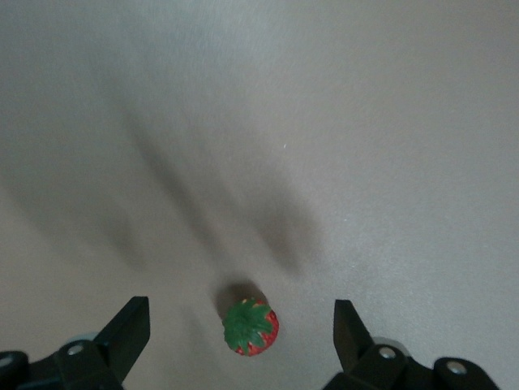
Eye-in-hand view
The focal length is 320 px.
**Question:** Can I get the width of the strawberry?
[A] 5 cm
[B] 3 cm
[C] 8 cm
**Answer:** B

